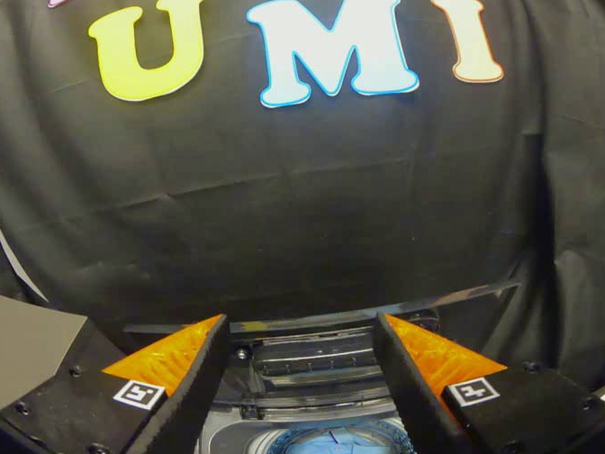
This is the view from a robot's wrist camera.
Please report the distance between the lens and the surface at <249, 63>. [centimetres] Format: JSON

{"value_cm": 54.9}

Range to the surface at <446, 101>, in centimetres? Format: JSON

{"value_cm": 59.4}

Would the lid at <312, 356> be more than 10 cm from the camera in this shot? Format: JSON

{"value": true}

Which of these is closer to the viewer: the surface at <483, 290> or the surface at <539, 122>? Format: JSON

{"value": "surface at <483, 290>"}

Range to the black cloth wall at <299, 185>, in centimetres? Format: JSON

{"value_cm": 69.4}

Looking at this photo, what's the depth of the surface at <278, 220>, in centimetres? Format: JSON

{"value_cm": 73.3}

